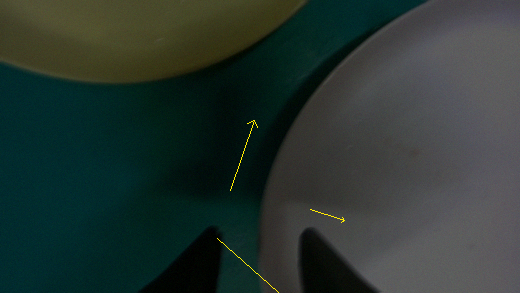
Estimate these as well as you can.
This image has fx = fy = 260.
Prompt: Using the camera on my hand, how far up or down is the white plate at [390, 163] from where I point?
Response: Up 1.8 cm

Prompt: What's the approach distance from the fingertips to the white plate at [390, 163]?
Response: 2.5 cm

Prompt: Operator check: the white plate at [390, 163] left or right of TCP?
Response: Right

